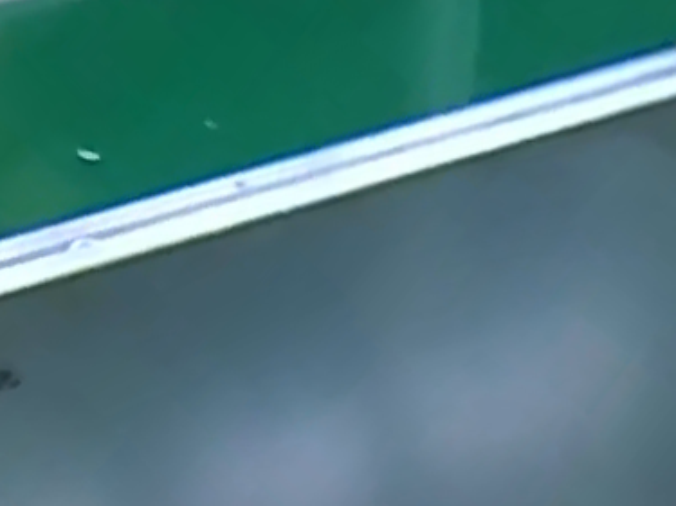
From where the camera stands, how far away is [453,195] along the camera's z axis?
104.8 centimetres

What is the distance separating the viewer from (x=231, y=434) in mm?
1163

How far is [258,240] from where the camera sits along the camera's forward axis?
0.762m

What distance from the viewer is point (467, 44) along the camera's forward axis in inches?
48.43

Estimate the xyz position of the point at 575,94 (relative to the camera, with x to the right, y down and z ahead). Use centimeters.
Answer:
(14.6, -10.0, 82.6)

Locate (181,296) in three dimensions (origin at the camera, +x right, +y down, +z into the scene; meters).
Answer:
(-0.099, 0.027, 0.800)

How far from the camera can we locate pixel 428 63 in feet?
4.045

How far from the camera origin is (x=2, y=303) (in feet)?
2.189

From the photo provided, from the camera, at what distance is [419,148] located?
778 mm

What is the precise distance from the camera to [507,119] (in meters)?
0.810

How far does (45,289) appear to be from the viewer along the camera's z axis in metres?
0.676
